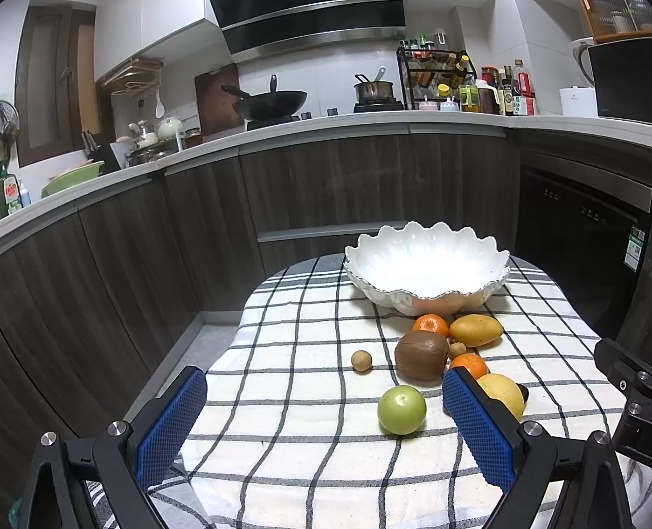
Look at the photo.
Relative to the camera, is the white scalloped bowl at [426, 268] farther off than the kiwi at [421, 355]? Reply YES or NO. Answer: YES.
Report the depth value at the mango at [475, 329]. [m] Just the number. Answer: 0.319
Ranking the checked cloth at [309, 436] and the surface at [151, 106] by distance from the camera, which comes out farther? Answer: surface at [151, 106]
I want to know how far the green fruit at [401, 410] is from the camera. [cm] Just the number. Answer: 22.3
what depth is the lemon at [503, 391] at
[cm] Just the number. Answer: 20.2
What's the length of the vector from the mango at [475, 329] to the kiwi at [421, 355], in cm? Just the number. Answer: 9.5
